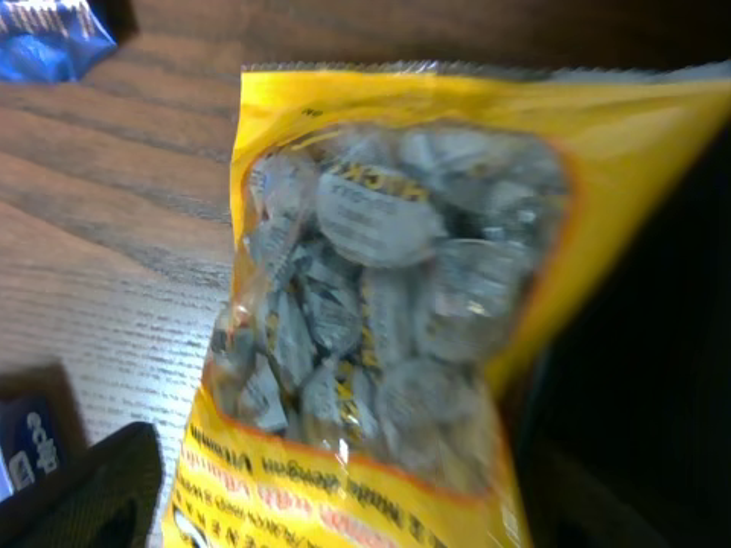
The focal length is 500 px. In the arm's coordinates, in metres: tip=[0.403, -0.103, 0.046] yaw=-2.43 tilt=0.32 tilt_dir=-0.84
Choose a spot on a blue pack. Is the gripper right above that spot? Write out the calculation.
Blue pack: pixel (41, 38)
Going straight down, the gripper lands at: (337, 449)
Gap right in the image: about -0.079 m
Gap up in the image: about 0.089 m
Image right, in the arm's axes = (cos(yaw), sin(yaw)) = (cos(-2.43), sin(-2.43)) = (-0.757, -0.653)
Image up, in the arm's axes = (-sin(yaw), cos(yaw)) = (0.653, -0.757)
Move = gap right * image right + gap up * image up = -0.079 * (-0.757, -0.653) + 0.089 * (0.653, -0.757) = (0.118, -0.016) m
Target = tip + move = (0.403, -0.103) + (0.118, -0.016) = (0.521, -0.119) m
Distance to move = sqrt(0.118^2 + (-0.016)^2) = 0.119 m
Lined up (within 0.02 m)? 0.119 >= 0.02, so no
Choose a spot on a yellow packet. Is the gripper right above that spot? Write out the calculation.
Yellow packet: pixel (448, 191)
Going straight down, the gripper lands at: (337, 449)
Gap right in the image: about 0.019 m
Gap up in the image: about 0.050 m
Image right, in the arm's axes = (cos(yaw), sin(yaw)) = (cos(-2.43), sin(-2.43)) = (-0.757, -0.653)
Image up, in the arm's axes = (-sin(yaw), cos(yaw)) = (0.653, -0.757)
Move = gap right * image right + gap up * image up = 0.019 * (-0.757, -0.653) + 0.050 * (0.653, -0.757) = (0.018, -0.050) m
Target = tip + move = (0.403, -0.103) + (0.018, -0.050) = (0.421, -0.153) m
Distance to move = sqrt(0.018^2 + (-0.050)^2) = 0.053 m
Lined up (within 0.02 m)? 0.053 >= 0.02, so no
